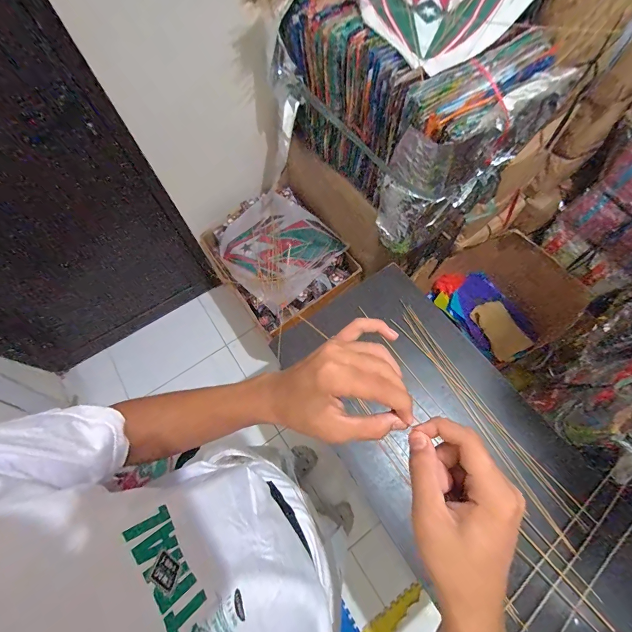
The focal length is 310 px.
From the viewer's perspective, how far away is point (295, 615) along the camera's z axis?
0.29 m

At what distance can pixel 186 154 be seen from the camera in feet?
3.46

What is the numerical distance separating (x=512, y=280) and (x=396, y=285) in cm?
60.9

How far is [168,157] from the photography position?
1012 mm

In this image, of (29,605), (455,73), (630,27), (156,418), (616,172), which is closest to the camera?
(29,605)

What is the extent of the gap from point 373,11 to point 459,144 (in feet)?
1.19

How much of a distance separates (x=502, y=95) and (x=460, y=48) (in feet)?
0.42

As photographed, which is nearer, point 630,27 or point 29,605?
point 29,605

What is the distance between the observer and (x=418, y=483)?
0.25 m

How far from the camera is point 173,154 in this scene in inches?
40.00

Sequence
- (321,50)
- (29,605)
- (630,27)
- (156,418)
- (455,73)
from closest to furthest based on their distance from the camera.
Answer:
(29,605) → (156,418) → (455,73) → (321,50) → (630,27)

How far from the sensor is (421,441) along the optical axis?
263mm

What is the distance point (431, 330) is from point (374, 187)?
0.63 m

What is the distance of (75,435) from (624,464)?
0.92 metres

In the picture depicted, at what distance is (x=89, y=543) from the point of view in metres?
0.19

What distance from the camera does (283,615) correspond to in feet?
0.91

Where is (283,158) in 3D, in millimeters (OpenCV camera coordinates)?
(-106, -518, 1025)

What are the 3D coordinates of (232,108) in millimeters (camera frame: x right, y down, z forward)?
(-273, -676, 1019)

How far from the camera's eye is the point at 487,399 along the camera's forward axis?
110.5 centimetres

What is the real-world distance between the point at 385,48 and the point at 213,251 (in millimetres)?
935

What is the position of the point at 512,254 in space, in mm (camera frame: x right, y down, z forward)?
(845, -265, 1344)

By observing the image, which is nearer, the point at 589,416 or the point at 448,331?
the point at 589,416

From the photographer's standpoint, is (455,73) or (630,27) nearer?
(455,73)
